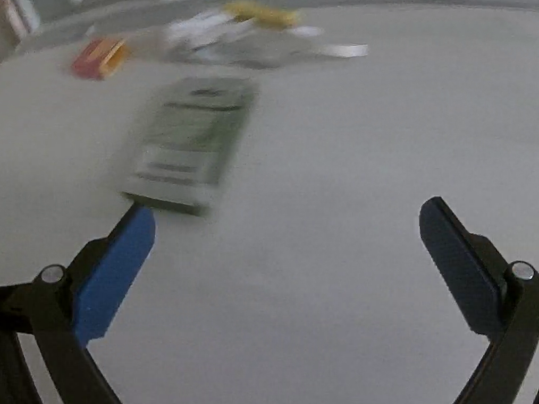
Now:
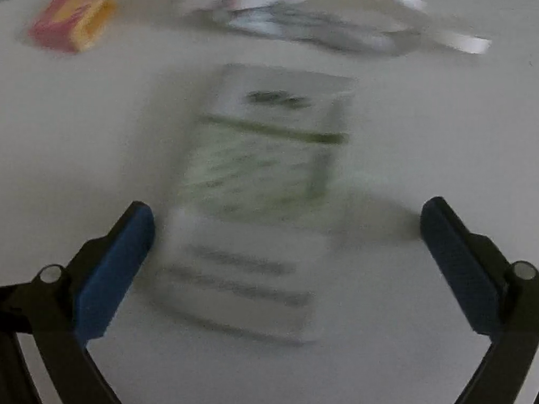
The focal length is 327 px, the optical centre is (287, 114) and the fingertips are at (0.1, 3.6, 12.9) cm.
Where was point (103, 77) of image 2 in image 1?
[118, 94]
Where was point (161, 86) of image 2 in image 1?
[153, 97]
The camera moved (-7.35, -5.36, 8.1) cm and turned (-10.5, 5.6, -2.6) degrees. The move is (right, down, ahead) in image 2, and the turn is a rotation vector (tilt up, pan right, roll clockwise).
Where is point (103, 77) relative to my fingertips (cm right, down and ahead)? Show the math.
Match in image 1: (118, 94)
Lens distortion: large, but it mostly cancels out here
With the camera's turn undone = (118, 94) rotated by (10.5, -5.6, 2.6) degrees = (71, 20)
Shift in y = 20 - 77 = -57 px
Pixels from centre = 20 - 114 = -94 px
Depth = (focal length × move down - pixels from centre × move ahead) / shift = (327 × (-5.36) - (-94) × 8.1) / (-57) = (-1752.72 - (-761.4)) / (-57) = -991.32 / (-57) = 17.4 cm
Right of the camera ≈ -11.1 cm
Down from the camera ≈ -2.2 cm
Offset = (right, down, depth) - fingertips = (-11.1, -2.2, 17.4) - (0.1, 3.6, 12.9) = (-11.2, -5.8, 4.5) cm
Between the fingers? no
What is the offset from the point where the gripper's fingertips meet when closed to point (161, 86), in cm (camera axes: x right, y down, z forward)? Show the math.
Match in image 1: (153, 97)
Lens distortion: small
With the camera's turn undone = (153, 97) rotated by (10.5, -5.6, 2.6) degrees = (112, 26)
Shift in y = 26 - 86 = -60 px
Pixels from centre = 26 - 114 = -88 px
Depth = (focal length × move down - pixels from centre × move ahead) / shift = (327 × (-5.36) - (-88) × 8.1) / (-60) = (-1752.72 - (-712.8)) / (-60) = -1039.92 / (-60) = 17.3 cm
Right of the camera ≈ -7.0 cm
Down from the camera ≈ -1.6 cm
Offset = (right, down, depth) - fingertips = (-7.0, -1.6, 17.3) - (0.1, 3.6, 12.9) = (-7.1, -5.2, 4.4) cm
Between the fingers? no
